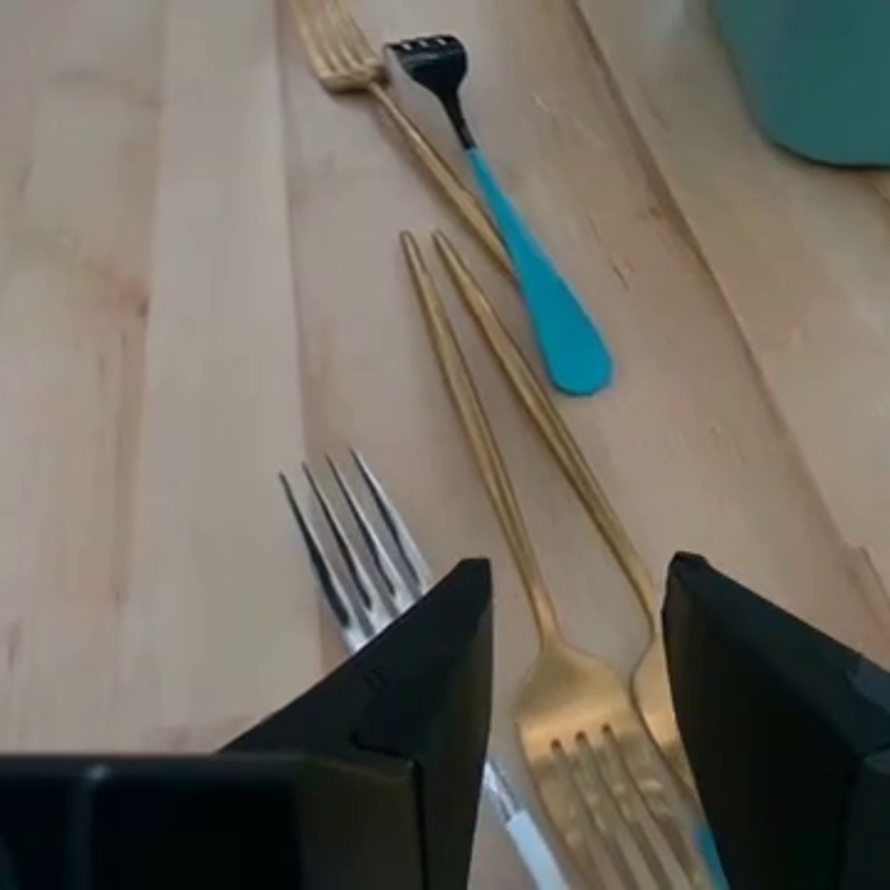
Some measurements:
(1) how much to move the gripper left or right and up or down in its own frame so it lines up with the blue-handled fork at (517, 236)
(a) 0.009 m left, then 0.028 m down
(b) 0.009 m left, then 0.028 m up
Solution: b
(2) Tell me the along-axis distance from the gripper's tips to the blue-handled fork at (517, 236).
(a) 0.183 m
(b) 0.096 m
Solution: a
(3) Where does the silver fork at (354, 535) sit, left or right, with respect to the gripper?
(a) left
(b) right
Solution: a
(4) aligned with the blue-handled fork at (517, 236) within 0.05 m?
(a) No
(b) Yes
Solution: b
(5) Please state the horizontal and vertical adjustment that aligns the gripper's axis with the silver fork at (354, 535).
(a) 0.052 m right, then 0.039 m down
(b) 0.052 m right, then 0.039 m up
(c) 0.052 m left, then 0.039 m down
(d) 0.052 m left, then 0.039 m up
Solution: c
